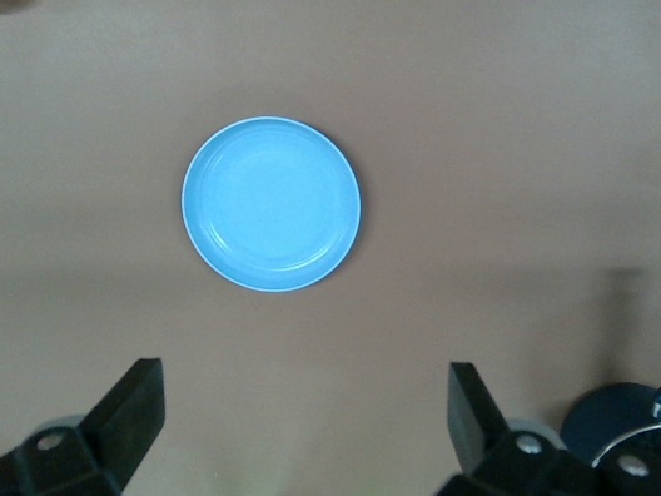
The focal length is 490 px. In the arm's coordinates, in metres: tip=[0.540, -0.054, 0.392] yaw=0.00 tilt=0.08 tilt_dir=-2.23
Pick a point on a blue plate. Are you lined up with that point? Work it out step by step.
Blue plate: pixel (271, 202)
Where the gripper would land: (346, 188)
Offset right in the image ≈ -0.087 m
Offset up in the image ≈ -0.017 m
Image right, in the arm's axes = (cos(yaw), sin(yaw)) = (cos(0.00), sin(0.00)) = (1.000, 0.000)
Image up, in the arm's axes = (-sin(yaw), cos(yaw)) = (0.000, 1.000)
Move = offset right · image right + offset up · image up = -0.087 · (1.000, 0.000) + (-0.017) · (0.000, 1.000) = (-0.087, -0.017) m
Target = tip + move = (0.540, -0.054) + (-0.087, -0.017) = (0.453, -0.071) m
Length of the move = √((-0.087)² + (-0.017)²) = 0.089 m
Lined up (within 0.02 m)? 0.089 ≥ 0.02, so no
